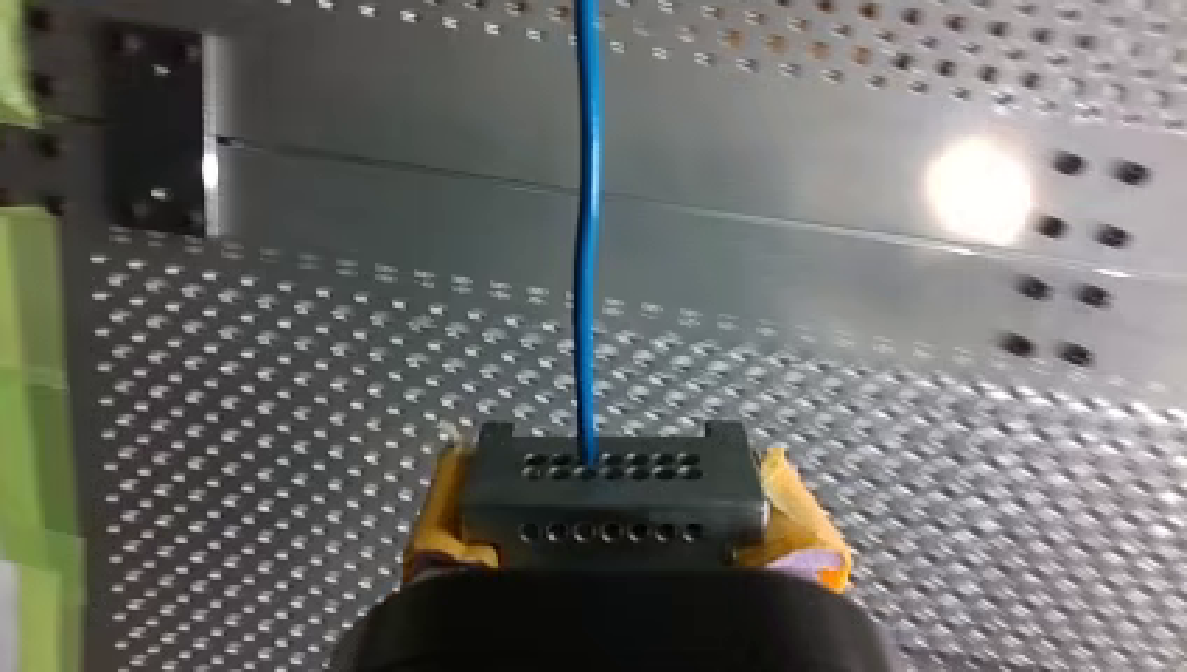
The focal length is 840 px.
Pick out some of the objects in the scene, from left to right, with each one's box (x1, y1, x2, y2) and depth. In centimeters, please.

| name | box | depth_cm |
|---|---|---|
| green tape | [0, 0, 39, 129] | 42.2 |
| black metal bracket | [101, 22, 207, 235] | 41.1 |

